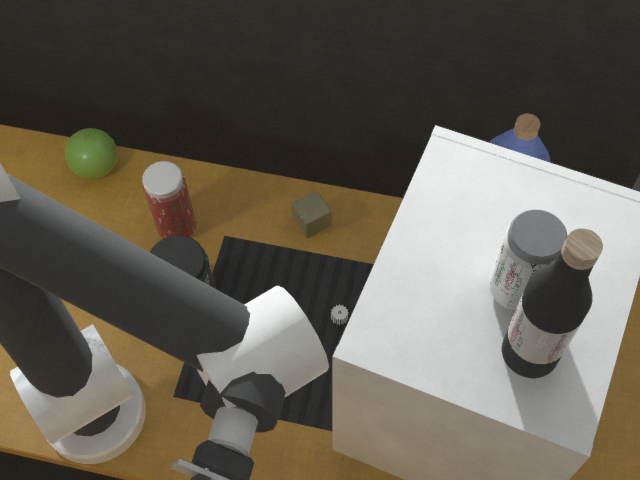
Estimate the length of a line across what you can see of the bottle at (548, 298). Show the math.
Real size ≈ 5.8 cm
Edges: (525, 287), (584, 317)
Apparent size = √((584 - 525)² + (317 - 287)²) = 66 px
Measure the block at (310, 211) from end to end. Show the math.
Real size ≈ 6.0 cm
Edges: (303, 197), (320, 230)
Apparent size = √((320 - 303)² + (230 - 197)²) = 37 px
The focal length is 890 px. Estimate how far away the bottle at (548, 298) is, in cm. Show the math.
Depth = focal length · real size / apparent size = 890 · 5.8 / 66 = 78.2 cm
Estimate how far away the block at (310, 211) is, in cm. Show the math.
Depth = focal length · real size / apparent size = 890 · 6.0 / 37 = 144.3 cm
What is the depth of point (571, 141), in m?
1.646
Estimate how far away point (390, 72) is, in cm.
159.3
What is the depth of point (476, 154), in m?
1.057
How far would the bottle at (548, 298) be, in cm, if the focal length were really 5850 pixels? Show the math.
Depth = focal length · real size / apparent size = 5850 · 5.8 / 66 = 514.1 cm
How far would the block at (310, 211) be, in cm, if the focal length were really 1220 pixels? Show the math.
Depth = focal length · real size / apparent size = 1220 · 6.0 / 37 = 197.8 cm
